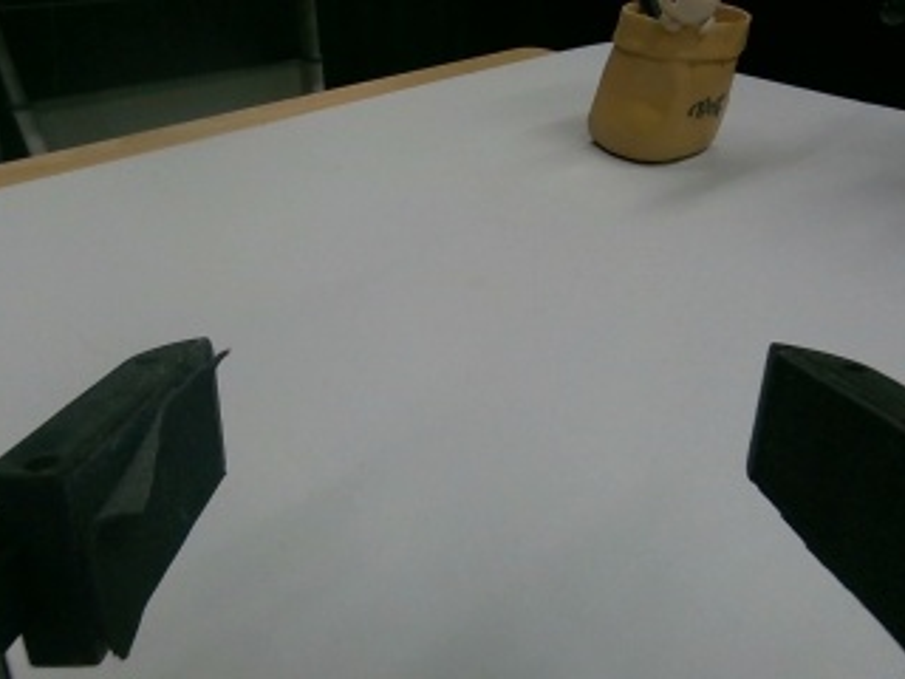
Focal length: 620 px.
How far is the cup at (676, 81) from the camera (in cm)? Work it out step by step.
Actual span ≈ 7.5 cm
Edge pixels: (605, 60), (727, 97)
Span in pixels = √((727 − 605)² + (97 − 60)²) = 127 px
Depth = focal length × actual span / span in pixels = 620 × 7.5 / 127 = 36.6 cm
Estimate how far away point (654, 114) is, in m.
0.355
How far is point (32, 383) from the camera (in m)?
0.217
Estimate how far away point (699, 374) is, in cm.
22.6
